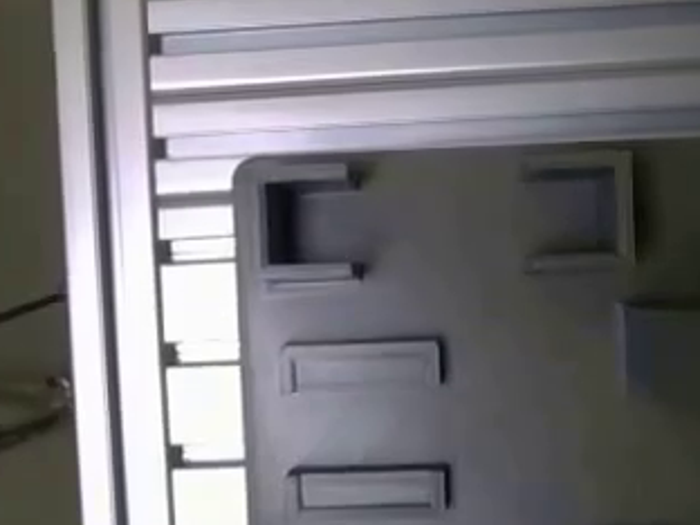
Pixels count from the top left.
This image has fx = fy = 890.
Q1. At what distance from the camera does the tray at [535, 348] appear in centimetres? Answer in JSON.
A1. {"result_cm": 32.4}

Q2. How far is the tray at [535, 348] to the spot at [75, 23] in centimetres? Answer in JSON.
A2. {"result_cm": 21.5}

Q3. Tell me how far it is between the spot at [304, 216] and the spot at [164, 268]. Measure in centimetres. Answer in JSON.
A3. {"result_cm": 5.9}

